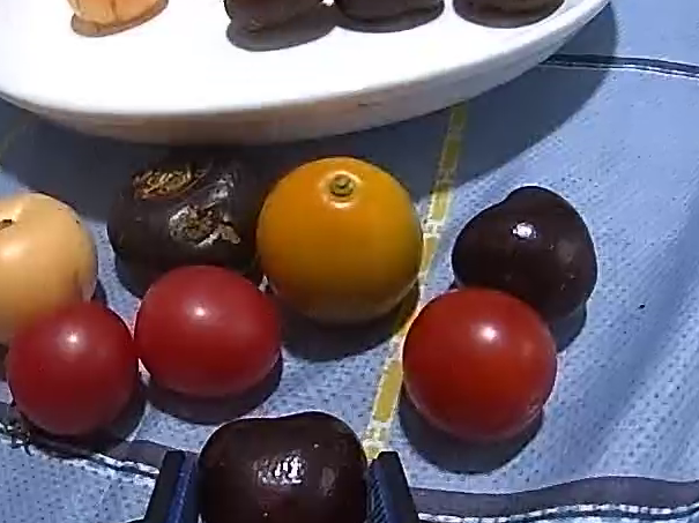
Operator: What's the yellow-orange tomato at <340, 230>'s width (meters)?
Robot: 0.035 meters
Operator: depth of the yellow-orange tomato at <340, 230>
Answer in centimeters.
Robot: 14.4 centimeters
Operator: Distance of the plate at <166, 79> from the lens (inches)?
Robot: 9.2 inches
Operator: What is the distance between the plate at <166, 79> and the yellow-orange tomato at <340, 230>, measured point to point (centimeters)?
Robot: 12.0 centimeters
